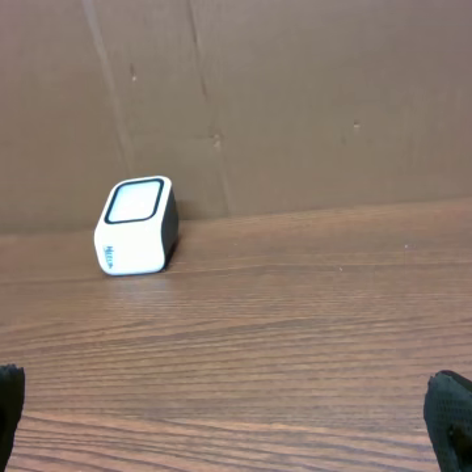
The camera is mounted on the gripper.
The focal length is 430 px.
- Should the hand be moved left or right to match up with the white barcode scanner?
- Left.
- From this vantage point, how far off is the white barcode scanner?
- Approximately 517mm.
